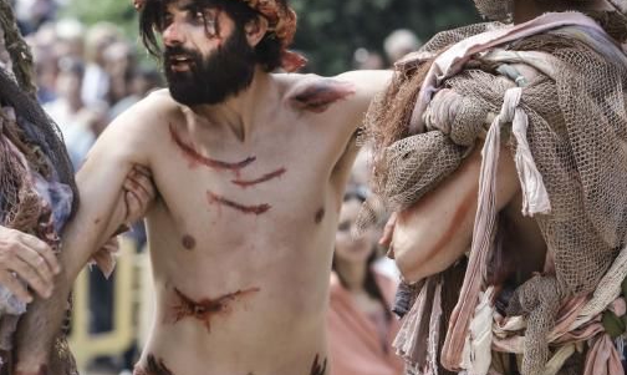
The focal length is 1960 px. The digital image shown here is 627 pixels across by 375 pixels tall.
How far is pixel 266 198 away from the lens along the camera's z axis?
481cm

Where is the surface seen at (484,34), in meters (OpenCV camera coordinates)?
(0.37, -0.33, 4.26)

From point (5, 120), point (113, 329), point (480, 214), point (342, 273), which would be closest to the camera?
point (480, 214)

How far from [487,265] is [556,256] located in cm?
16

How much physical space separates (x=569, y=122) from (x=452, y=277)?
0.47 meters

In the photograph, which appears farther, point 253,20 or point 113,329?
point 113,329

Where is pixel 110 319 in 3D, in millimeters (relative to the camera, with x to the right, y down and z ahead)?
(-1104, 716, 10640)

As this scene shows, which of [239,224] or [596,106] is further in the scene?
[239,224]

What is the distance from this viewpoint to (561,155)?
4.06 meters

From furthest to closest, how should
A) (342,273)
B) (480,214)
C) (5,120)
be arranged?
(342,273) > (5,120) > (480,214)

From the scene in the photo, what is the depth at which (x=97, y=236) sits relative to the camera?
4.69 meters

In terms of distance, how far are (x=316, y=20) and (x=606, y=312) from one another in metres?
7.43

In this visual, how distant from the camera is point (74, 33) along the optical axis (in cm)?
1220

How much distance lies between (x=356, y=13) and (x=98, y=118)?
174 cm

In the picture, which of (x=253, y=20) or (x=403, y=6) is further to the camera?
(x=403, y=6)

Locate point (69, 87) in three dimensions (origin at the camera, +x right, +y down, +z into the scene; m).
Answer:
(-1.43, -0.58, 11.46)

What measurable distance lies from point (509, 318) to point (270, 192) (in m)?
0.90

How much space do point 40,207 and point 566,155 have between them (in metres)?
1.29

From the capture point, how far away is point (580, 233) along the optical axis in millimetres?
4074

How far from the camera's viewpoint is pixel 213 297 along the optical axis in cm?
479

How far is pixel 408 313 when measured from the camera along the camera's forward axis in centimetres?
440

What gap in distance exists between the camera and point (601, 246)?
410cm

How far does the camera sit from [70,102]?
37.5ft
